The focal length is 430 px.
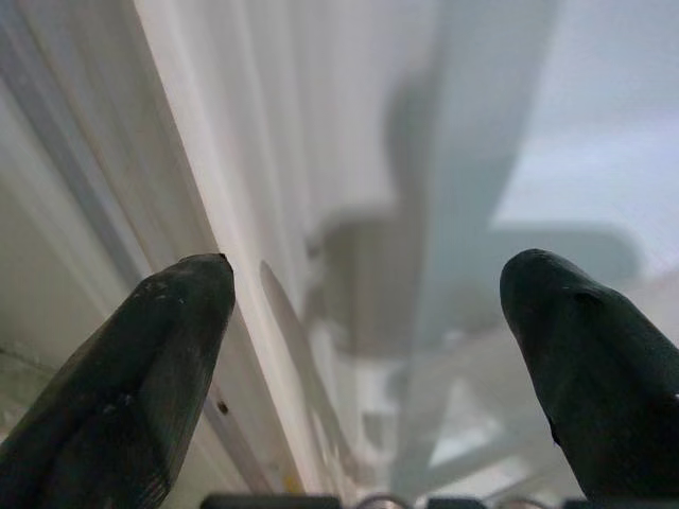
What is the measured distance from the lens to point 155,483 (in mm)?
70

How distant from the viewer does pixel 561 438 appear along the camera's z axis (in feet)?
0.26

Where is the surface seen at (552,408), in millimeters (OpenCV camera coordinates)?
(40, 30, 82)

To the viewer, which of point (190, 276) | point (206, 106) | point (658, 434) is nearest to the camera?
point (658, 434)

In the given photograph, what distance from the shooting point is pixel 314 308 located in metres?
0.18

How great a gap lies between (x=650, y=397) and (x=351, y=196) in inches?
3.68

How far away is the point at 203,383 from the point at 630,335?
0.08 meters

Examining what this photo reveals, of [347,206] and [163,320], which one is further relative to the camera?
[347,206]

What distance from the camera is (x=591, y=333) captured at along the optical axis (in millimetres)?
70

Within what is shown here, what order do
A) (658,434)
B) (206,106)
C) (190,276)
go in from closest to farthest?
(658,434) < (190,276) < (206,106)

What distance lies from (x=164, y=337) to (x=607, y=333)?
7.0 cm

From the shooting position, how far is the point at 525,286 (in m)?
0.09

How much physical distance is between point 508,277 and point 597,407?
0.128 feet

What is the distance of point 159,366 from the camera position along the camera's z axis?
0.213 ft

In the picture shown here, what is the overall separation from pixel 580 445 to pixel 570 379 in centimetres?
1.1

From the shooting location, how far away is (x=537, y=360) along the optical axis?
87 mm

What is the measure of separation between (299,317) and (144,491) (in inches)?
4.59

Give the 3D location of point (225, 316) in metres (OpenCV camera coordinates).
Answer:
(-0.028, 0.015, 0.101)

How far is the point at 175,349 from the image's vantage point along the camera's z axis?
2.75 inches

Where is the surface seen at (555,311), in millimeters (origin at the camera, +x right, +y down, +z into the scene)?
(39, 11, 79)

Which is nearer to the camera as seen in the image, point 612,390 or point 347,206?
point 612,390

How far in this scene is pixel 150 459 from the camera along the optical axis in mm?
68

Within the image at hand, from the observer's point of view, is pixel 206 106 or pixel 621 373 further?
pixel 206 106
